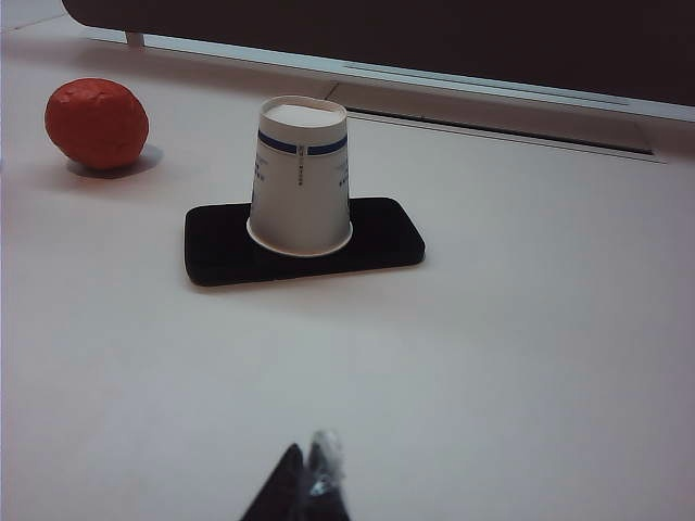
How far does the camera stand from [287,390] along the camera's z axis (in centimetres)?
25.3

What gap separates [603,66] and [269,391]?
0.577 m

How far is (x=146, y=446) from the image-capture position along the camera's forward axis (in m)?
0.224

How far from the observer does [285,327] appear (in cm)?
28.9

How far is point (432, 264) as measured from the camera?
1.142ft

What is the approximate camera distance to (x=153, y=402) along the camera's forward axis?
0.796ft

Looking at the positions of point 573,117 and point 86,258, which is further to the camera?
point 573,117

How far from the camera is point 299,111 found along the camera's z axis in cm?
30.3

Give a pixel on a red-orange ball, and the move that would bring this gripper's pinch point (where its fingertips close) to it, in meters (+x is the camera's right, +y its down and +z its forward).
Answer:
(98, 123), offset (-0.189, -0.142, 0.288)

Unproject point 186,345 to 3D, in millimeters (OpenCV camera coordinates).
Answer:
(-92, 48, 273)

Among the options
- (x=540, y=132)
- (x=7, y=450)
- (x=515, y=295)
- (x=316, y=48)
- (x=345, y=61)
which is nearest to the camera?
(x=7, y=450)

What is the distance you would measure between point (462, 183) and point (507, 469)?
0.278 metres

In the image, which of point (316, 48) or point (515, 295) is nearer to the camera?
point (515, 295)

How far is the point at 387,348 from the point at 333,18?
506 mm

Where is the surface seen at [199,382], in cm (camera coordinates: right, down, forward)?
(-7.9, 6.3, 25.3)

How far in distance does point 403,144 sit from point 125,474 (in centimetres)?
39.3

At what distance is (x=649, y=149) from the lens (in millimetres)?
543

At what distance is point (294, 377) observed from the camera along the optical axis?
0.854 feet
